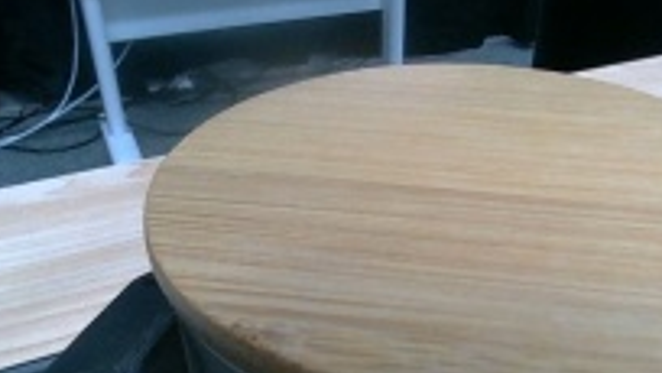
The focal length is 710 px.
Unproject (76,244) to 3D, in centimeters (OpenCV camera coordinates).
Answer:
(-11.2, 2.6, 31.7)

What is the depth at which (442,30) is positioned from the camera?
2300mm

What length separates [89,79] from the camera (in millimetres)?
1990

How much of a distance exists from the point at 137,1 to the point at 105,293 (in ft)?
4.94

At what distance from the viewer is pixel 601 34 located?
137.2 cm

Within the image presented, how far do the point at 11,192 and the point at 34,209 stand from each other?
0.073 ft

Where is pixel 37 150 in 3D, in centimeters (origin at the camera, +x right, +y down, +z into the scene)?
(-72.2, -8.3, 180.9)

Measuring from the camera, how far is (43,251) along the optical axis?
12.30 inches

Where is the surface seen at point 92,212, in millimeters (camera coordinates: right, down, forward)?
(-111, 13, 339)

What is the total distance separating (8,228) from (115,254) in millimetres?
56

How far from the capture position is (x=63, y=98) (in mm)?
1978

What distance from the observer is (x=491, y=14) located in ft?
7.69

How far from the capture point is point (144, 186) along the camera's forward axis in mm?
358

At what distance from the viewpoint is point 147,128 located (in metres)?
1.92

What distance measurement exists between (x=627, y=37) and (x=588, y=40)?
0.262 ft

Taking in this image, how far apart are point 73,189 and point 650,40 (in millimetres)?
1223

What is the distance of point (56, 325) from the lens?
0.883 feet
